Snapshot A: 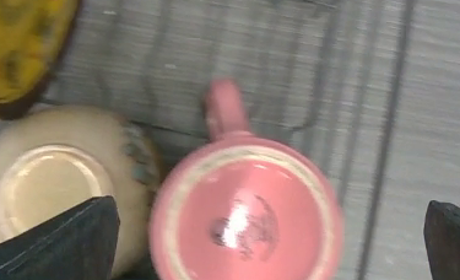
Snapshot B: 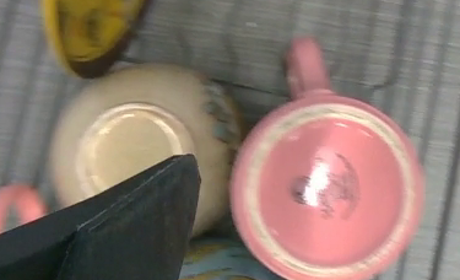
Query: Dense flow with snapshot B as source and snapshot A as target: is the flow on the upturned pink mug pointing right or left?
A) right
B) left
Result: B) left
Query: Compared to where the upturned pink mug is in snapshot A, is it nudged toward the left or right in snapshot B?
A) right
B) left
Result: A) right
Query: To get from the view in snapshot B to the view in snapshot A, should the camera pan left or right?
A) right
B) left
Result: A) right
